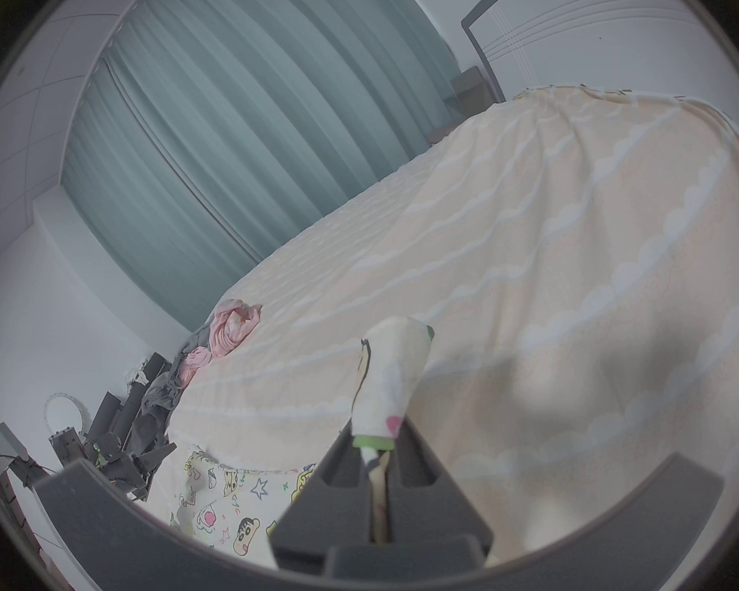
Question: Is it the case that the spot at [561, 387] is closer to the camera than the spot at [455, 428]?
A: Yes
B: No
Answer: A

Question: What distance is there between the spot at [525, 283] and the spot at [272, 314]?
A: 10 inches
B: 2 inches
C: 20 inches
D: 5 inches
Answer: C

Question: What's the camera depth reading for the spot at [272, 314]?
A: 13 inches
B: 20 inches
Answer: B

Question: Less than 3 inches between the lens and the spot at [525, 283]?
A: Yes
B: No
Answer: B

